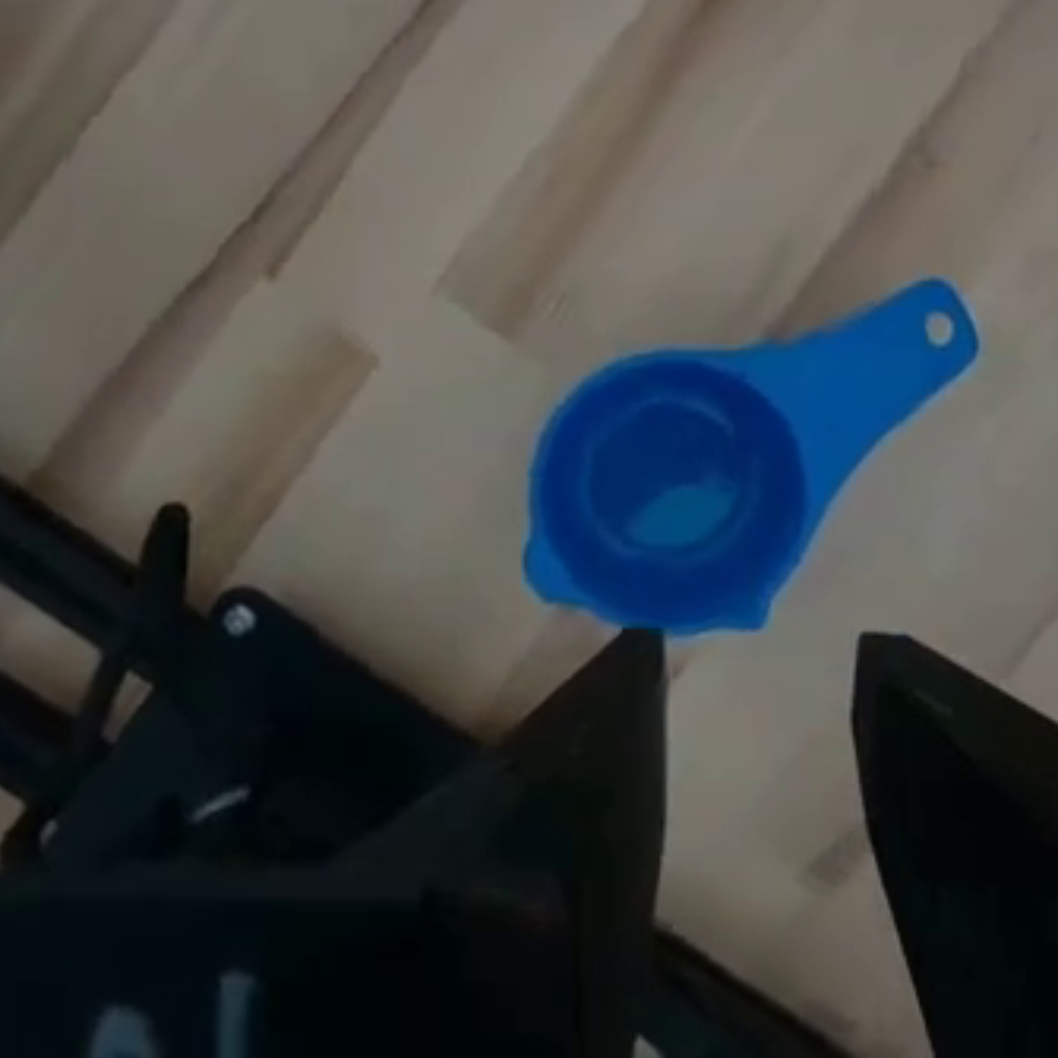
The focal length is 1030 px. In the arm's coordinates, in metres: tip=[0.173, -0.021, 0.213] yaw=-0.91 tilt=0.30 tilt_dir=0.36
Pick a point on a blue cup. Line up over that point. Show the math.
Blue cup: pixel (690, 491)
Going straight down, the gripper lands at: (651, 515)
Error right in the picture ≈ 0.013 m
Error up in the picture ≈ 0.008 m
Picture right, in the arm's axes = (cos(yaw), sin(yaw)) = (cos(-0.91), sin(-0.91)) = (0.614, -0.790)
Picture up, in the arm's axes = (-sin(yaw), cos(yaw)) = (0.790, 0.614)
Move = error right × picture right + error up × picture up = 0.013 × (0.614, -0.790) + 0.008 × (0.790, 0.614) = (0.014, -0.005) m
Target = tip + move = (0.173, -0.021) + (0.014, -0.005) = (0.187, -0.026) m
Length of the move = √(0.014² + (-0.005)²) = 0.015 m
Lined up already (within 0.02 m)? 0.015 < 0.02, so yes
